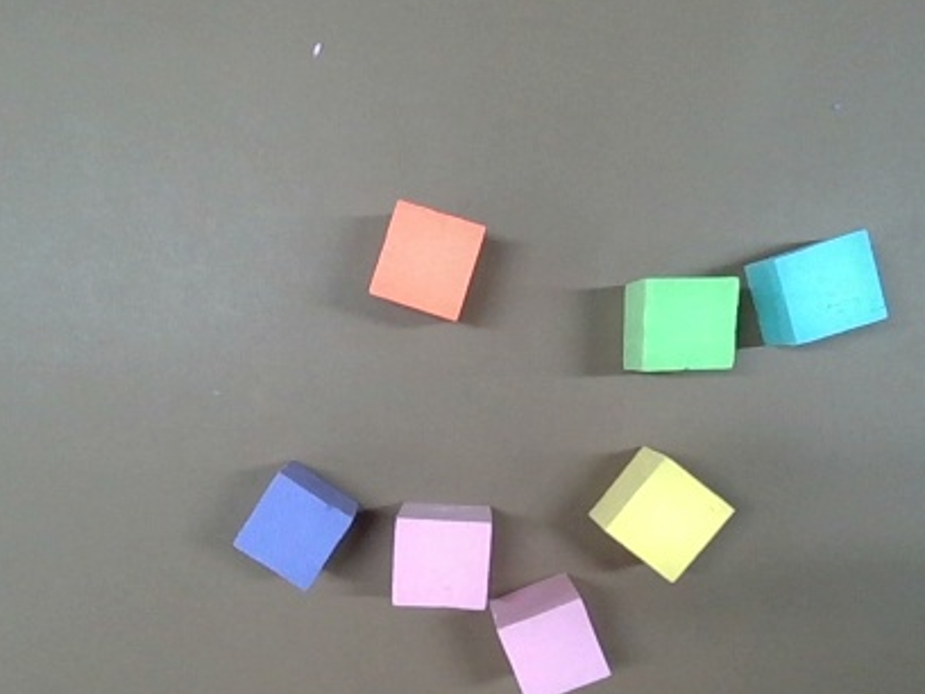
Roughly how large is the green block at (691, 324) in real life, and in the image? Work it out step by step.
True size: about 7.1 cm
Opposite edges: (624, 324), (735, 324)
Size in the image = 735 - 624 = 111 px
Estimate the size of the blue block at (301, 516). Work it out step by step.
True size: about 7.0 cm
Opposite edges: (267, 569), (325, 482)
Size in the image = sqrt((325 - 267)^2 + (569 - 482)^2) = 105 px
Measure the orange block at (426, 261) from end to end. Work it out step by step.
True size: about 6.3 cm
Opposite edges: (411, 308), (443, 213)
Size in the image = sqrt((443 - 411)^2 + (308 - 213)^2) = 100 px
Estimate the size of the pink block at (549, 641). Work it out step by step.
True size: about 7.5 cm
Opposite edges: (528, 588), (568, 689)
Size in the image = sqrt((568 - 528)^2 + (689 - 588)^2) = 109 px
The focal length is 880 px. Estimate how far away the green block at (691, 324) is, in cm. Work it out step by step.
Depth = focal length * true size / size in the image = 880 * 7.1 / 111 = 56.3 cm
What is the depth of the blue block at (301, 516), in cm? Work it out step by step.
Depth = focal length * true size / size in the image = 880 * 7.0 / 105 = 58.7 cm
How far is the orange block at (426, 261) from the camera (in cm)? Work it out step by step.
Depth = focal length * true size / size in the image = 880 * 6.3 / 100 = 55.4 cm
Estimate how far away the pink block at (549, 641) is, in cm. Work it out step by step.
Depth = focal length * true size / size in the image = 880 * 7.5 / 109 = 60.6 cm
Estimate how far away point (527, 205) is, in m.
0.614
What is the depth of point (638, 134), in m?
0.607
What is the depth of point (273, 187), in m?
0.613
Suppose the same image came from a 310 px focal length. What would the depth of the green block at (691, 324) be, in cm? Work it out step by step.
Depth = focal length * true size / size in the image = 310 * 7.1 / 111 = 19.8 cm
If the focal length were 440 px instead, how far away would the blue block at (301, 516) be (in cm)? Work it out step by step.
Depth = focal length * true size / size in the image = 440 * 7.0 / 105 = 29.3 cm
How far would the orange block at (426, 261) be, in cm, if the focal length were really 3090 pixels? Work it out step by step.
Depth = focal length * true size / size in the image = 3090 * 6.3 / 100 = 194.7 cm
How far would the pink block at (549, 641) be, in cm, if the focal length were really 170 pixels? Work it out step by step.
Depth = focal length * true size / size in the image = 170 * 7.5 / 109 = 11.7 cm
